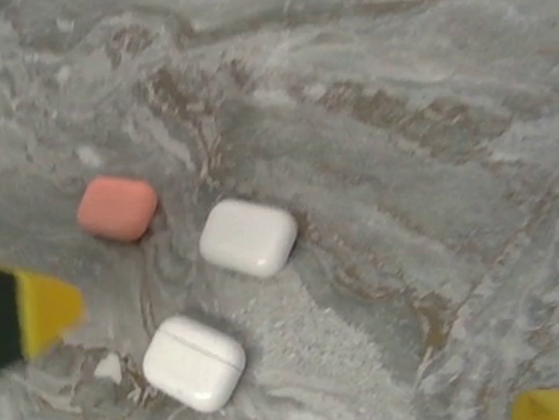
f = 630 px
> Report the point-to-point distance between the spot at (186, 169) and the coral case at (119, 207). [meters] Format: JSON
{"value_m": 0.056}
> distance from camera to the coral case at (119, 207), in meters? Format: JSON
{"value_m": 0.428}
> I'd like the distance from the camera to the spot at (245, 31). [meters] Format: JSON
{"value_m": 0.497}
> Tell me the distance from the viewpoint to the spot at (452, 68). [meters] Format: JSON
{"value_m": 0.417}
